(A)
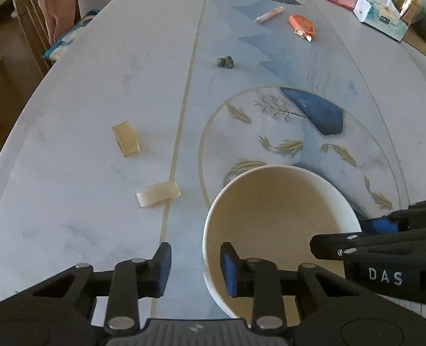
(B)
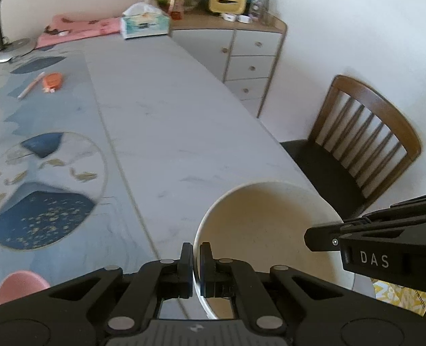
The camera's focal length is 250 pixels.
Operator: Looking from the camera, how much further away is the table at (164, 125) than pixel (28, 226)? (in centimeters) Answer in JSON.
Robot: {"answer_cm": 18.8}
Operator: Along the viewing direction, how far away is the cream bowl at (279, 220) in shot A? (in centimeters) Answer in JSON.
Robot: {"answer_cm": 18.1}
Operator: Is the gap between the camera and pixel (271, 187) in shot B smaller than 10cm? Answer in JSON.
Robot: {"answer": false}
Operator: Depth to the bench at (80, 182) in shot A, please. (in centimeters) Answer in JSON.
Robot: {"answer_cm": 20.1}
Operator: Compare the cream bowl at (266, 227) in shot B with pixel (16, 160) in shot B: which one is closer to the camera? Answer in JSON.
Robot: {"answer": "cream bowl at (266, 227) in shot B"}
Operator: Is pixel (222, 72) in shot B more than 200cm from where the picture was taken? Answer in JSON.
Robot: {"answer": false}
